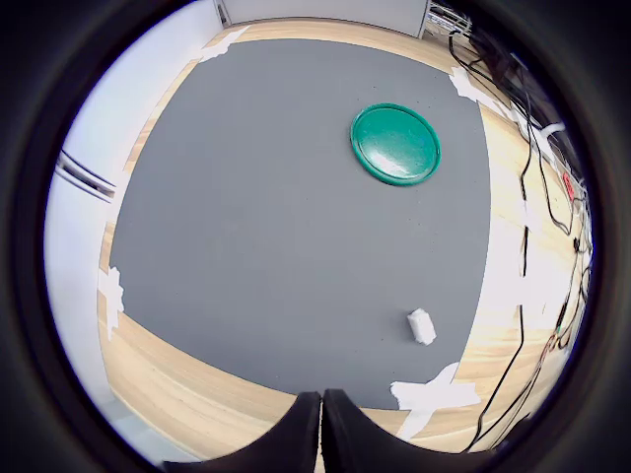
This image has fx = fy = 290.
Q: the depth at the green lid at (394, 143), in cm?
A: Its depth is about 22.5 centimetres.
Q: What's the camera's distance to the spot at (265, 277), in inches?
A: The depth is 8.5 inches.
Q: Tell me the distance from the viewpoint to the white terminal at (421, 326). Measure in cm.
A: Its depth is about 18.6 centimetres.
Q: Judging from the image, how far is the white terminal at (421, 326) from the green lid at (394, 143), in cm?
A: Somewhere around 15.6 centimetres.
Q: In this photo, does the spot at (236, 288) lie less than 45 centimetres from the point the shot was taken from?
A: yes
